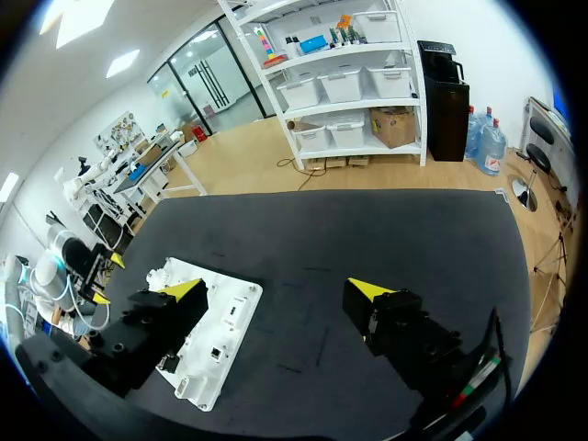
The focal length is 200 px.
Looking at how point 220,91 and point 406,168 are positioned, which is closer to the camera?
point 406,168

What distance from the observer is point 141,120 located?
8.872 ft

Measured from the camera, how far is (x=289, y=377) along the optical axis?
0.640 feet

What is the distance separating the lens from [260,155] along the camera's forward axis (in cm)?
216.6

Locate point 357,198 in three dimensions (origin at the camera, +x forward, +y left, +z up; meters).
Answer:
(0.357, -0.143, 0.032)

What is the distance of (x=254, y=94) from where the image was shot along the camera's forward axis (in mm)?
2640

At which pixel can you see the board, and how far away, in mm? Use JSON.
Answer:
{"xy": [216, 321], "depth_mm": 283}

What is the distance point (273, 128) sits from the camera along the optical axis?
2615 millimetres

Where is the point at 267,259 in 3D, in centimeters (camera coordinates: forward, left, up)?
(34.4, 2.9, -7.9)

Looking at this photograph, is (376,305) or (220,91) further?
(220,91)

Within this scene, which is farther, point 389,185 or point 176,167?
point 176,167

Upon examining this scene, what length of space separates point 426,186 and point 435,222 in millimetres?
1125

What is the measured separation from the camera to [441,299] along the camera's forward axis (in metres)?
0.18

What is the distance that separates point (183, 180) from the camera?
101.64 inches

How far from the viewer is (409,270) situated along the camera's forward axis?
23.1cm

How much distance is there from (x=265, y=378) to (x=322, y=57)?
4.746 feet

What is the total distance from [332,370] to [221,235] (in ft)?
1.17

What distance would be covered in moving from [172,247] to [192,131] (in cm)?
364.5
